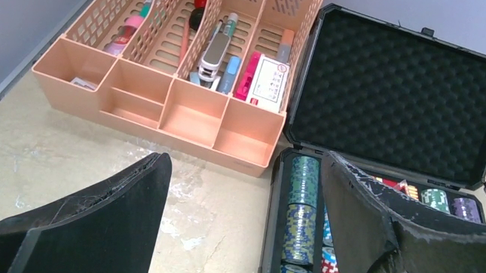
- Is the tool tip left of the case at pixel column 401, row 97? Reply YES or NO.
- YES.
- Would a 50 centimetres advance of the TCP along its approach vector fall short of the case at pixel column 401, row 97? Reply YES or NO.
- NO.
